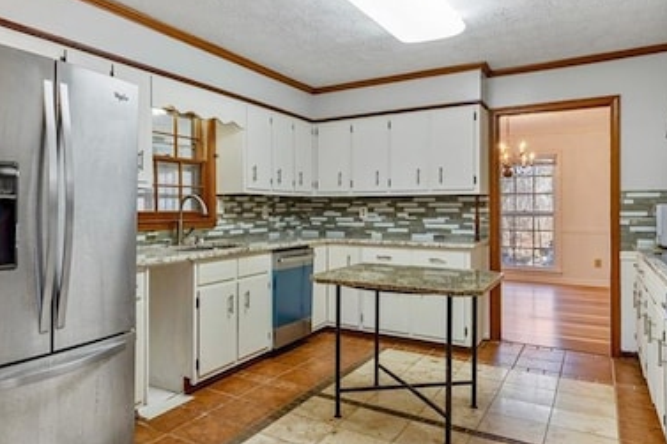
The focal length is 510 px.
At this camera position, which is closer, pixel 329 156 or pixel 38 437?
pixel 38 437

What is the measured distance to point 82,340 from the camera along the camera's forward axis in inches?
78.2

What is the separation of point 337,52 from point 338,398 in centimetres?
271

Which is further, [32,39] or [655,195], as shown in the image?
[655,195]

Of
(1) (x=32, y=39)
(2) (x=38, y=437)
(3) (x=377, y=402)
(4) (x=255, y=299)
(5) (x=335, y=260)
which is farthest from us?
(5) (x=335, y=260)

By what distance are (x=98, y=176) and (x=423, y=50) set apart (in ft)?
10.0

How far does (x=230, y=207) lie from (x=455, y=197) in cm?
214

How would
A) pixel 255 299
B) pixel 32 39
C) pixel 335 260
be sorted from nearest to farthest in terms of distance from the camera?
pixel 32 39, pixel 255 299, pixel 335 260

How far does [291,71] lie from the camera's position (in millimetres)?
4798

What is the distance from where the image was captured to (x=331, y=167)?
5397 millimetres

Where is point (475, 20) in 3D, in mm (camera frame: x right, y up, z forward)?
(907, 1344, 3687)

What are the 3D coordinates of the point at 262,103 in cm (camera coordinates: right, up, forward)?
(-67, 108, 466)

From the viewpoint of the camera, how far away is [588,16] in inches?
148

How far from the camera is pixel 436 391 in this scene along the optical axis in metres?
3.49

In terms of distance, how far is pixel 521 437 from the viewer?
2899mm

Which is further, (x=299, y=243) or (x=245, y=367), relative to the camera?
(x=299, y=243)

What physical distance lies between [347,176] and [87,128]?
3.47 m

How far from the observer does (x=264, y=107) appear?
4.69 m

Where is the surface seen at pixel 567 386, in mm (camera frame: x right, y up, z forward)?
(1561, -1141, 3778)

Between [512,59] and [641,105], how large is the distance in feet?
3.45

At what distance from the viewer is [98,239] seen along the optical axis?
2.06m

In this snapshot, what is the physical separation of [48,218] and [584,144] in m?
9.12

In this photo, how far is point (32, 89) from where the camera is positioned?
1792 mm
